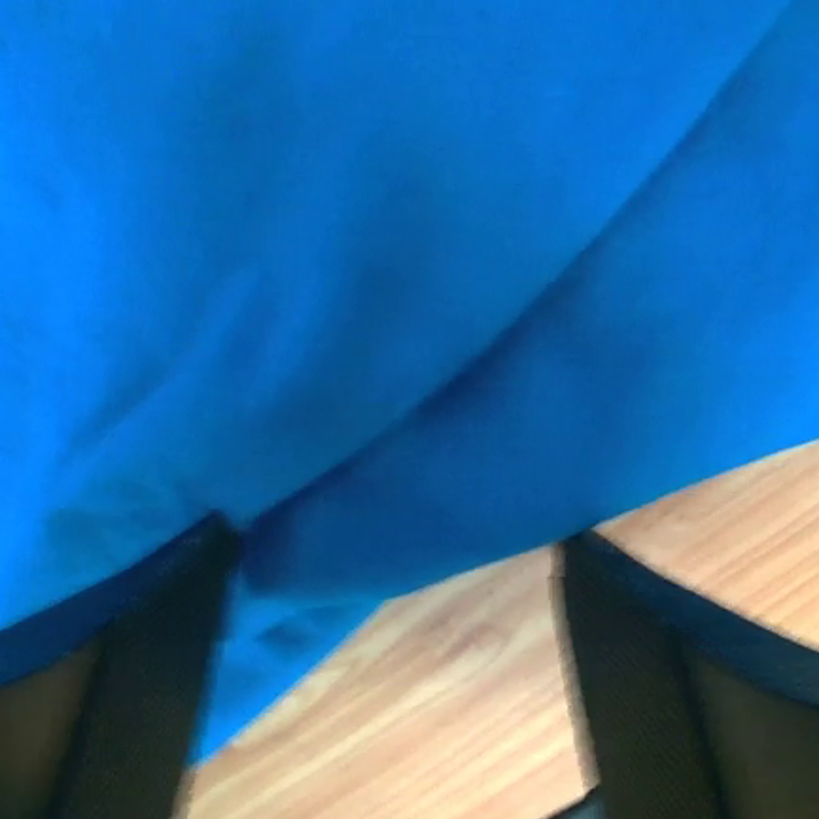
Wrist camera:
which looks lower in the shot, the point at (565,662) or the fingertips the point at (565,662)
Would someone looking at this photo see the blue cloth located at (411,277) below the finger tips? no
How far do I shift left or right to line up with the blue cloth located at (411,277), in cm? right 0.3 centimetres
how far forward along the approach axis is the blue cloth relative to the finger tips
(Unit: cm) ~1.7 centimetres
